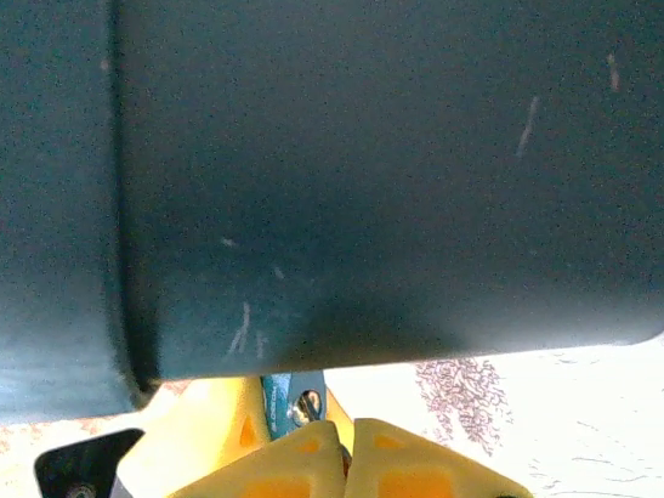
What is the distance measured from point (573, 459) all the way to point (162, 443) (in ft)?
0.346

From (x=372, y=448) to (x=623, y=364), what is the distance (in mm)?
61

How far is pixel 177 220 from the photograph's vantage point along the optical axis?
58 mm

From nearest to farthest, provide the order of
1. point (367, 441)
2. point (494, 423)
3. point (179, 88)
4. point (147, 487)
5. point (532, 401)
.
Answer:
point (179, 88) → point (367, 441) → point (147, 487) → point (532, 401) → point (494, 423)

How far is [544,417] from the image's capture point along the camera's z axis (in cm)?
13.1

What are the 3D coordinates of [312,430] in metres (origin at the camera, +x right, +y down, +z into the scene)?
(-0.003, 0.032, 0.084)

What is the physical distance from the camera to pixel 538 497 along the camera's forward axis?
5.71 inches

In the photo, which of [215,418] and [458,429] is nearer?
[215,418]

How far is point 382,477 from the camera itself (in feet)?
0.228

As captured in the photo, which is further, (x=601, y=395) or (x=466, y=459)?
(x=601, y=395)

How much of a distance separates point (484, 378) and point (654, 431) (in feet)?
0.217

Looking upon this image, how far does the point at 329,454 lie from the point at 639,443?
0.073 meters

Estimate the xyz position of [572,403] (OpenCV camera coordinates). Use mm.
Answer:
(61, 39, 118)

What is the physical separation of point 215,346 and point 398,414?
0.742 feet

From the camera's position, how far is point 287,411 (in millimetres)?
105

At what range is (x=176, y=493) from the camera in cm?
6.5

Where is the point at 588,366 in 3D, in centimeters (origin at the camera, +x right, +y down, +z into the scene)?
(6.0, 2.8, 11.0)

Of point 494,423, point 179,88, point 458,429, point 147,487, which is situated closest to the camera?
point 179,88

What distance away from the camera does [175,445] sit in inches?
4.12

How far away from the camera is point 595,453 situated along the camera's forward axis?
11.4 cm

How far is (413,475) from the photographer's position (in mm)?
71

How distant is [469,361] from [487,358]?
1.4 cm
